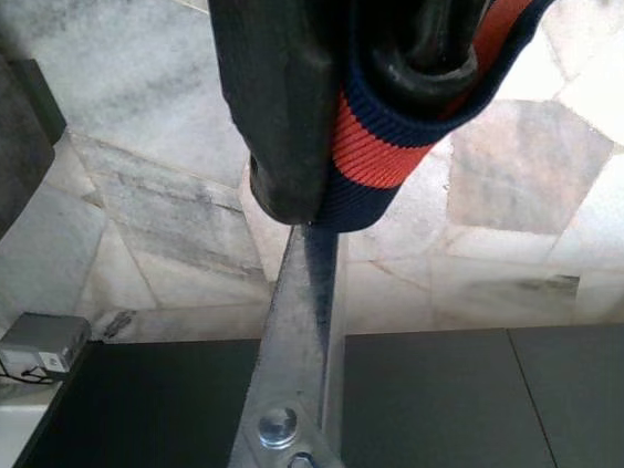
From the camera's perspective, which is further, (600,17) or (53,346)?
(53,346)

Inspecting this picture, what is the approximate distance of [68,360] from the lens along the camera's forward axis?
1006 mm

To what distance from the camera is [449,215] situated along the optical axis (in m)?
0.813

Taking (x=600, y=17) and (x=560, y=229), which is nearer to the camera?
(x=600, y=17)

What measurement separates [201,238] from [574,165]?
2.281 ft

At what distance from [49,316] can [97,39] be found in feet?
2.337

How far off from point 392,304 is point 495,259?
0.232 m

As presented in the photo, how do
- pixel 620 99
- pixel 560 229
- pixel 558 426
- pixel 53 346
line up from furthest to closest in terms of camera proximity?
pixel 53 346
pixel 560 229
pixel 620 99
pixel 558 426

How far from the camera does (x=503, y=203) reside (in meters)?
0.788

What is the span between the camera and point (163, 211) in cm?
86.8

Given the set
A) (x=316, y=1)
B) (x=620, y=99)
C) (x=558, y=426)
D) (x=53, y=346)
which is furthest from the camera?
(x=53, y=346)

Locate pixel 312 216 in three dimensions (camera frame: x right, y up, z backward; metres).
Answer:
(0.000, 0.004, -0.093)

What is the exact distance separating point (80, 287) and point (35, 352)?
0.584ft

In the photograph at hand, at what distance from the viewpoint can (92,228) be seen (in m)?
0.908

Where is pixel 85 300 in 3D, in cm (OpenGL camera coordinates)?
(-53.7, -15.8, -103.5)

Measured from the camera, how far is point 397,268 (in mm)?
894

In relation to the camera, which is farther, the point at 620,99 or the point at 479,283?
the point at 479,283

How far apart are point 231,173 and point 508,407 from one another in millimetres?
577

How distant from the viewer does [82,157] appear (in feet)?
2.678

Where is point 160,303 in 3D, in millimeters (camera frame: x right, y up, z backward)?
(-352, -163, -1019)

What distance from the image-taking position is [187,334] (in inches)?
42.21

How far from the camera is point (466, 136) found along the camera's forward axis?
2.379 feet

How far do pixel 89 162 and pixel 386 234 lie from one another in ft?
1.884
